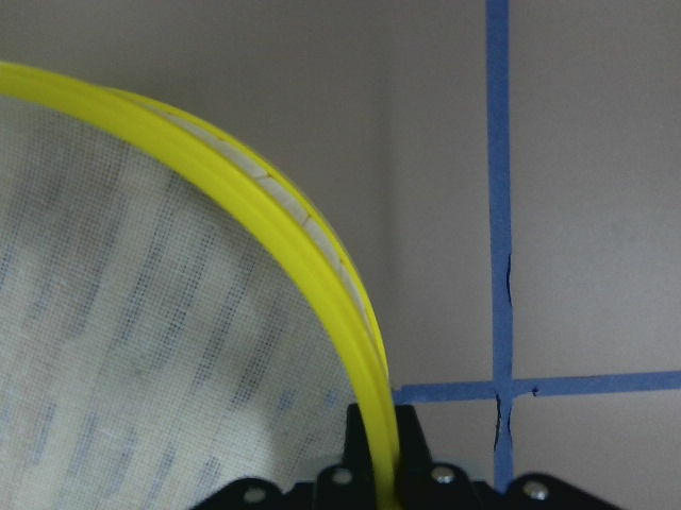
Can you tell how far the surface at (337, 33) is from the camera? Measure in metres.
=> 0.214
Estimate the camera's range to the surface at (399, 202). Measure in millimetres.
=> 228
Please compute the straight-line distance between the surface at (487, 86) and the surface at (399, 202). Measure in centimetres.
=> 6.4
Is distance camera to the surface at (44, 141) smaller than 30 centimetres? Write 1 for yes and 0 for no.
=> 1
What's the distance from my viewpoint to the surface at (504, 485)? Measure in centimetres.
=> 25.5
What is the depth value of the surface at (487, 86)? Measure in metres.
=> 0.219
